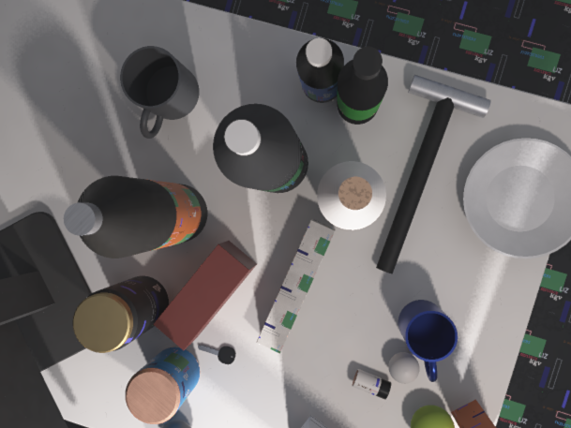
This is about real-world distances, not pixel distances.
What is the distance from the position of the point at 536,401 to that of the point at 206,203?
1349 mm

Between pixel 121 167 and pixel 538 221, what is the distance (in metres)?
0.611

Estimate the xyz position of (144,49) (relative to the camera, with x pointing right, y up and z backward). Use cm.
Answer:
(-18.5, 21.7, -70.1)

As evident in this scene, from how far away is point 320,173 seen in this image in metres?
0.776

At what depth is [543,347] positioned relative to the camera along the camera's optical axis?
1.619 m

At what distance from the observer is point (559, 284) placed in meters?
1.611

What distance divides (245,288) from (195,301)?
0.092 m

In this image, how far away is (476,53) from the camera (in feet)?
5.318

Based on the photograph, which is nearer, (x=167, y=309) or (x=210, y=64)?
(x=167, y=309)

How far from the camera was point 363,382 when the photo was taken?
29.54 inches

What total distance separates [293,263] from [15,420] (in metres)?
0.399

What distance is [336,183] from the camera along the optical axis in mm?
550

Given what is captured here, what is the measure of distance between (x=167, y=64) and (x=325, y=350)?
48.0 centimetres

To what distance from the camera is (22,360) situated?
2.368 ft

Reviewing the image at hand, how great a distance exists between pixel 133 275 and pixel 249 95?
0.321 m

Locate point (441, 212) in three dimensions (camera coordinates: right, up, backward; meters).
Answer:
(0.223, 0.003, -0.761)

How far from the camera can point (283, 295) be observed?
2.428 feet

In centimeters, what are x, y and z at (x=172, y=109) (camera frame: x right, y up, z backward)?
(-15.6, 14.4, -73.1)

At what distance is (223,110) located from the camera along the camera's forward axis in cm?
78.8
